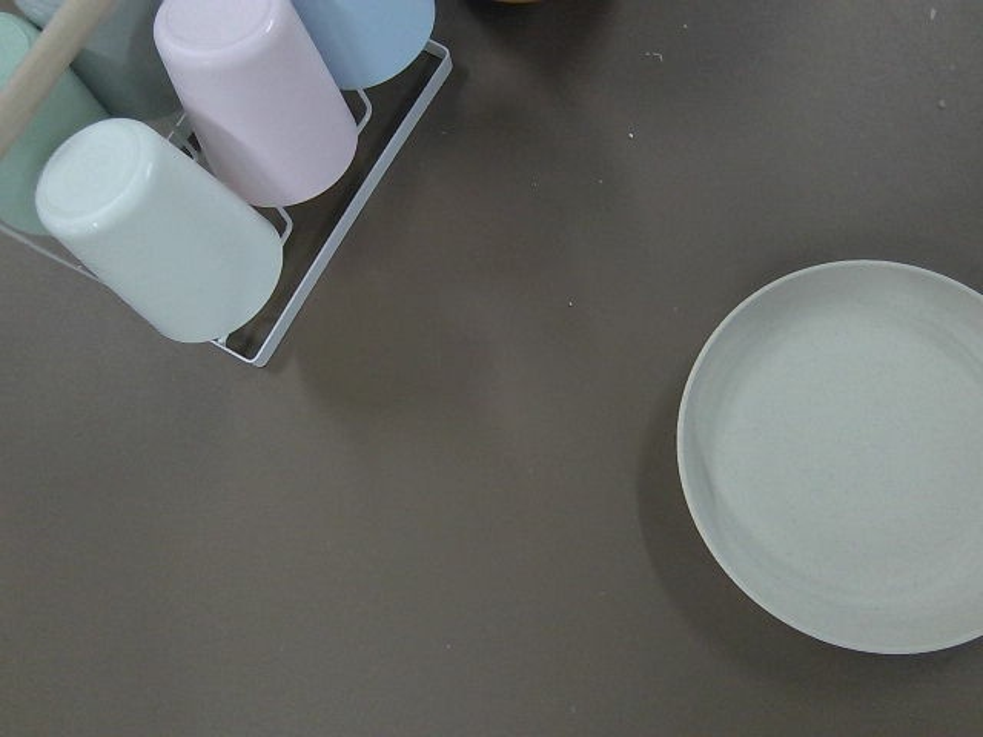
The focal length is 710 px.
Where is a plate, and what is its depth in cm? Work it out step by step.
Pixel: (843, 452)
Endpoints: (830, 263), (830, 644)
Apparent size = 644 - 263 = 381 px
Real size ≈ 19.7 cm
Distance = focal length * real size / apparent size = 710 * 19.7 / 381 = 36.7 cm
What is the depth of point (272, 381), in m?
0.426
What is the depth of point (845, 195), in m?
0.414
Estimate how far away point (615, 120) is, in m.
0.436
